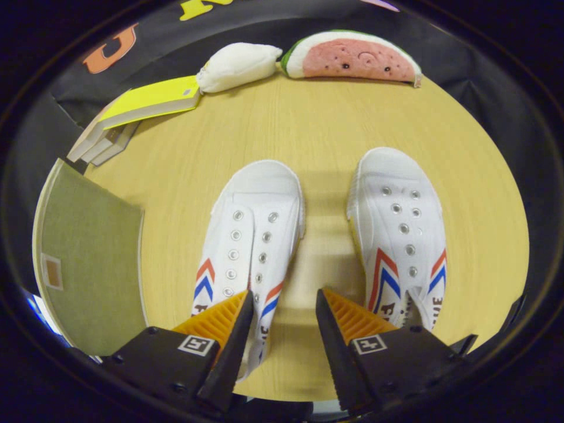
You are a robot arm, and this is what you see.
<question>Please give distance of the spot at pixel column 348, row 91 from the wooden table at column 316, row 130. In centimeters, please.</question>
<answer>Estimated: 12.8 centimeters.</answer>
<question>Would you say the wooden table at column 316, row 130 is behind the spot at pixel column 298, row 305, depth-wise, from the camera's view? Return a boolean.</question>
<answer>True</answer>
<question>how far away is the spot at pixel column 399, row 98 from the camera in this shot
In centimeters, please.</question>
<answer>Roughly 20.3 centimeters from the viewpoint.</answer>
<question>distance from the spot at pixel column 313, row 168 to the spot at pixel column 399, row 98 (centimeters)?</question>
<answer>About 22.4 centimeters apart.</answer>
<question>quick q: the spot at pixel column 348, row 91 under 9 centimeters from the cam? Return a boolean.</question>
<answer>False</answer>
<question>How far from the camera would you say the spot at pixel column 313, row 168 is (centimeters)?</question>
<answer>That's 18.7 centimeters.</answer>
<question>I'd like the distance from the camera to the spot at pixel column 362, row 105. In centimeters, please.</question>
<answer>Estimated at 21.1 centimeters.</answer>
